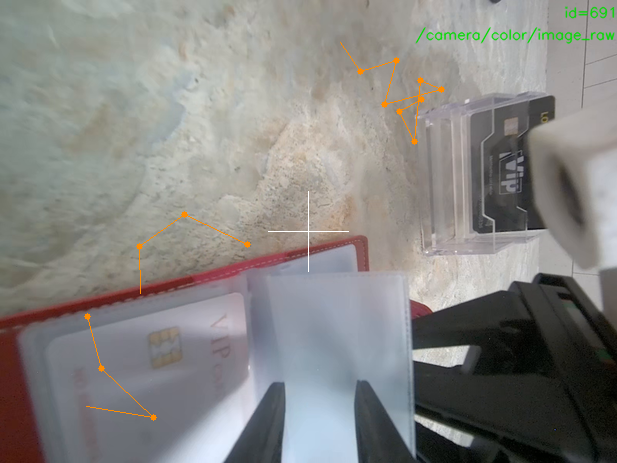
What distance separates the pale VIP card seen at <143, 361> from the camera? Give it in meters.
0.088
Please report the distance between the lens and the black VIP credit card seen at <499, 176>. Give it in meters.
0.198
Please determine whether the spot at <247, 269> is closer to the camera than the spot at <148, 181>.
No
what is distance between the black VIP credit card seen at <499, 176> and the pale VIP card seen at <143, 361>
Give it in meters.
0.248
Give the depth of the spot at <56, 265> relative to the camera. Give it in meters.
0.076
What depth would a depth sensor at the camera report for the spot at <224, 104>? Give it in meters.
0.106
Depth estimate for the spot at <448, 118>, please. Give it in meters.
0.201
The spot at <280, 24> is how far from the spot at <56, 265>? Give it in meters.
0.120
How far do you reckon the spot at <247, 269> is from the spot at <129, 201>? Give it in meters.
0.047
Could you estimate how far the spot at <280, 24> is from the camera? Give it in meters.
0.120
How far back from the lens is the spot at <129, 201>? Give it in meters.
0.087
